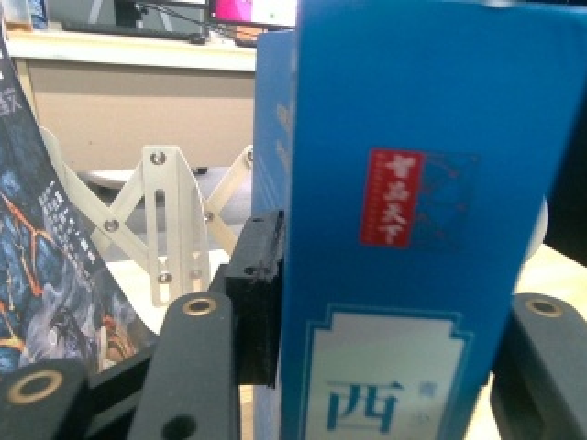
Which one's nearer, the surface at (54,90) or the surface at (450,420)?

The surface at (450,420) sits closer.

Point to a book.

(430,228)

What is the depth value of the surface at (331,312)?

Close to 6.5 cm.

